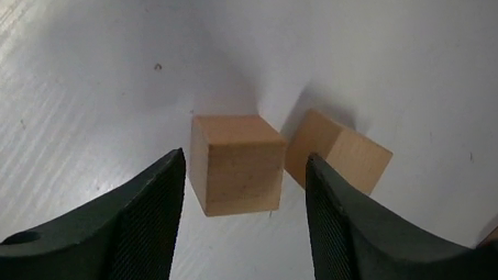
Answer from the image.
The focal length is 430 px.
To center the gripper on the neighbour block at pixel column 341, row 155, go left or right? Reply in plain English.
Right, I think.
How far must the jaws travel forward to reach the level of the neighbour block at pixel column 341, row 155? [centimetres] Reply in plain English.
1.4 cm from the fingertips.
